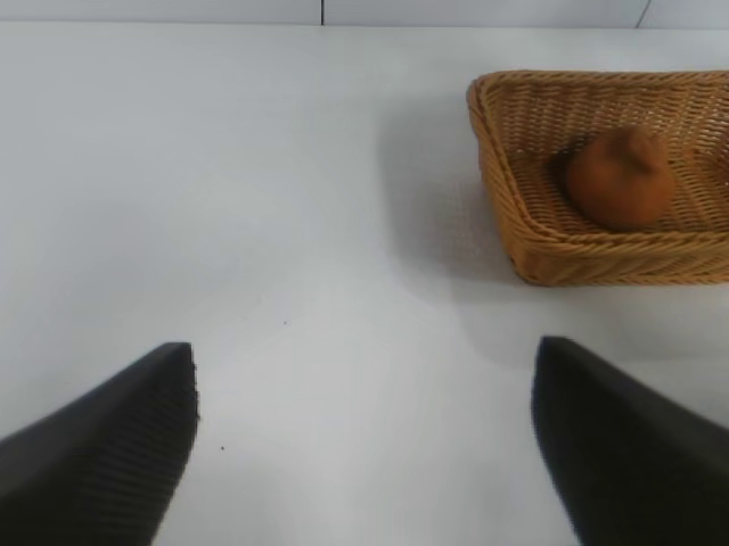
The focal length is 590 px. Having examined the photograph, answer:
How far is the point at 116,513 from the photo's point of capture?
0.09 metres

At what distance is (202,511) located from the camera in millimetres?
341

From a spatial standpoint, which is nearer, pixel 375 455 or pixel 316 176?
pixel 375 455

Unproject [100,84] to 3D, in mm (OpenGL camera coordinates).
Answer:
(-264, 169, -577)

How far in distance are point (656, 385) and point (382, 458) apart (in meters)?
0.20

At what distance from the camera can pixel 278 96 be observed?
0.59 m

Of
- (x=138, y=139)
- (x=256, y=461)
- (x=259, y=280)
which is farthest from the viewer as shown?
(x=138, y=139)

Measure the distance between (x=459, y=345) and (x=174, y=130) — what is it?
12.86 inches

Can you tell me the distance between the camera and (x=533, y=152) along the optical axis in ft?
1.75

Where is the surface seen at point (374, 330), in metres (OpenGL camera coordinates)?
(0.002, -0.053, -0.426)

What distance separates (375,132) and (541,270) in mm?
230

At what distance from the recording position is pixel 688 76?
1.655ft

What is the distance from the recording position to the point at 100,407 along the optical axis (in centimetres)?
9.0

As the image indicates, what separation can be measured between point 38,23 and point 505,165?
0.53m

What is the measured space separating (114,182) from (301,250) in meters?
0.17

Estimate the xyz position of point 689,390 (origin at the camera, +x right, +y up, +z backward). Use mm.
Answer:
(223, -93, -416)

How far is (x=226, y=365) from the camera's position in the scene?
0.40m

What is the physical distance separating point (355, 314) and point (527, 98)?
0.781 ft

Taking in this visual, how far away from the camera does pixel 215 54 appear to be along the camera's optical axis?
2.042 feet

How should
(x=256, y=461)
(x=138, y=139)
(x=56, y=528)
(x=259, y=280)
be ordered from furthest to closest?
1. (x=138, y=139)
2. (x=259, y=280)
3. (x=256, y=461)
4. (x=56, y=528)

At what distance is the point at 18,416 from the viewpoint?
367 mm

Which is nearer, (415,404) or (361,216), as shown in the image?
(415,404)
